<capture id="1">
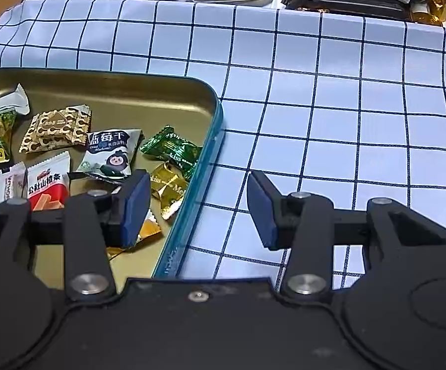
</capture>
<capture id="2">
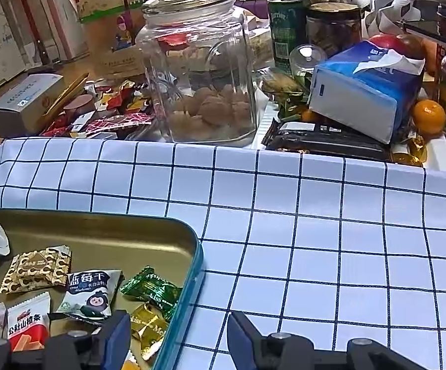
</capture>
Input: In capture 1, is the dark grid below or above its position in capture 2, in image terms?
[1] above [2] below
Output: 1
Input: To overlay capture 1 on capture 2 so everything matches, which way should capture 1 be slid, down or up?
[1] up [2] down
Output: 2
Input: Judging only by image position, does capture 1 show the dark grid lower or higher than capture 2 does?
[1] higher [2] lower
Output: 1
